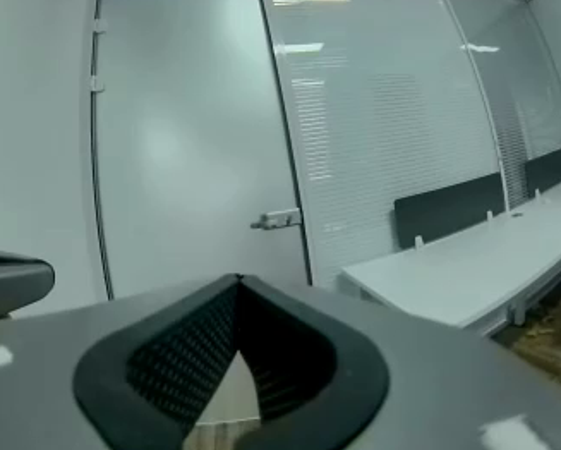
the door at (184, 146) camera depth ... 39.3 inches
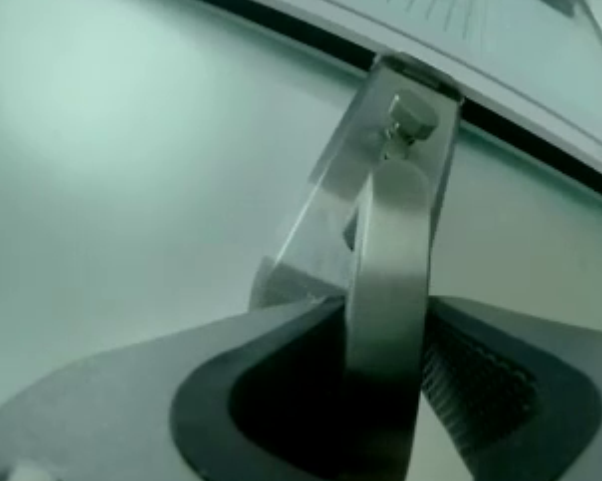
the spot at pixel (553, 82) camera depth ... 8.2 inches
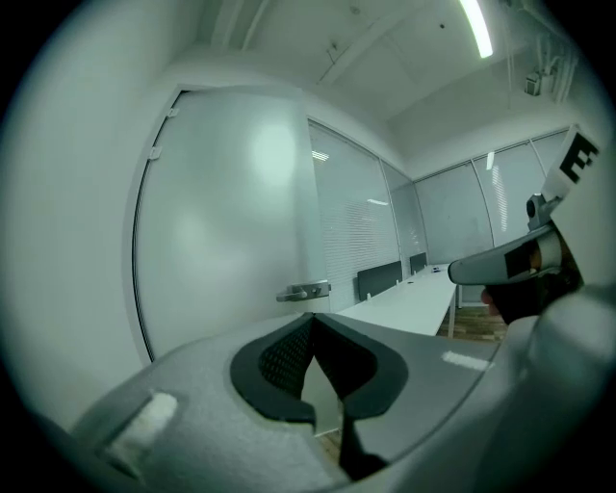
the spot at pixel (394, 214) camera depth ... 61.0 inches
